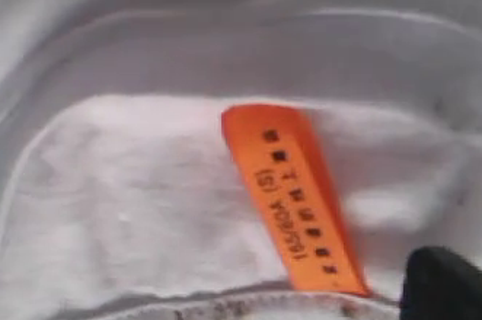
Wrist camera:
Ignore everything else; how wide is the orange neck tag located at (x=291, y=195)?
1.6 centimeters
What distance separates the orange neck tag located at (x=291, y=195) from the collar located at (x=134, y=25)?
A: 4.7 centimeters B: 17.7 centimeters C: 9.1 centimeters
A: 4.7 centimeters
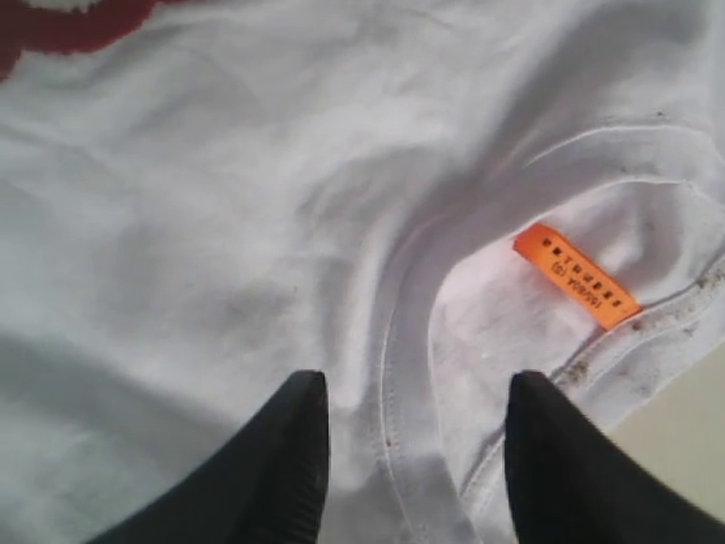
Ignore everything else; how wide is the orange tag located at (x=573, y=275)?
1.4 centimeters
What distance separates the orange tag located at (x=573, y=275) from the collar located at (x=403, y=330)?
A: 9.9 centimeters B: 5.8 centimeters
B: 5.8 centimeters
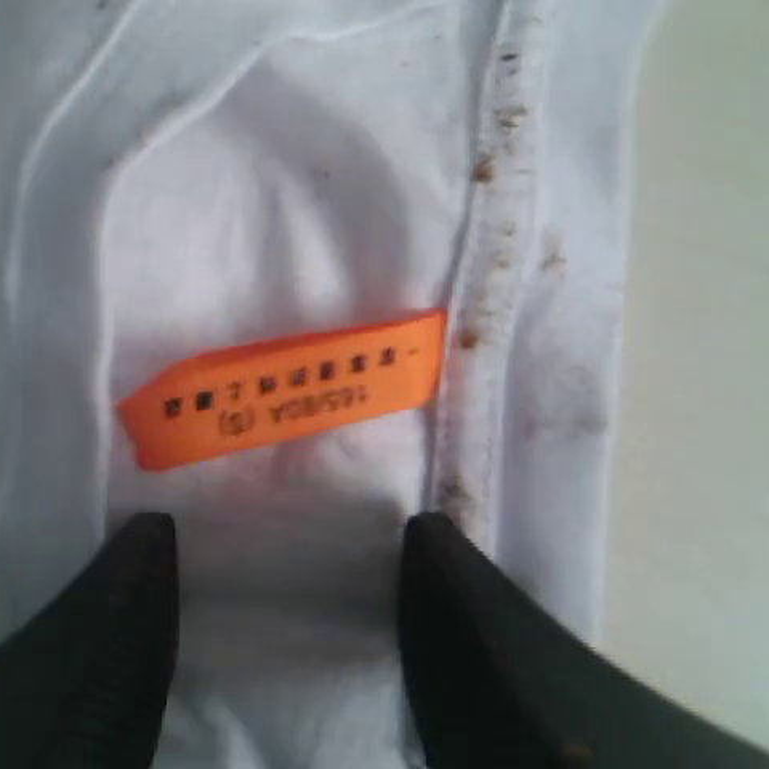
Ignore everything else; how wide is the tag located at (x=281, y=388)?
1.5 centimeters
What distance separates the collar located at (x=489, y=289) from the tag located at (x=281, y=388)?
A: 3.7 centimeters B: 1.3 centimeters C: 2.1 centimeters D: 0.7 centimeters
A: 3.7 centimeters
